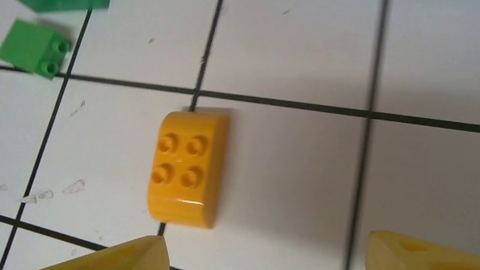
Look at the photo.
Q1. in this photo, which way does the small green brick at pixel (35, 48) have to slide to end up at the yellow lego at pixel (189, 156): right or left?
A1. right

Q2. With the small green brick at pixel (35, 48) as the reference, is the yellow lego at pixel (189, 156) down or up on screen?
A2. down

